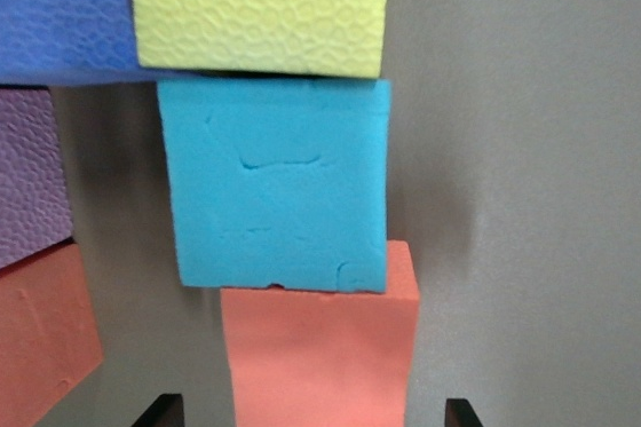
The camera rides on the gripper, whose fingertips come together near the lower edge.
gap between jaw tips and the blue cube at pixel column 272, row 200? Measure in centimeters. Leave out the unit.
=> 8.8
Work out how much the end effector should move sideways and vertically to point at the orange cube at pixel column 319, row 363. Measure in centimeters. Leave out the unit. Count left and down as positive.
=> [-0.3, -3.1]
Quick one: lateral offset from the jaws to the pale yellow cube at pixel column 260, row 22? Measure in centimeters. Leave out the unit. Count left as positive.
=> 0.9
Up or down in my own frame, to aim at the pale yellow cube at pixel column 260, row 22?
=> up
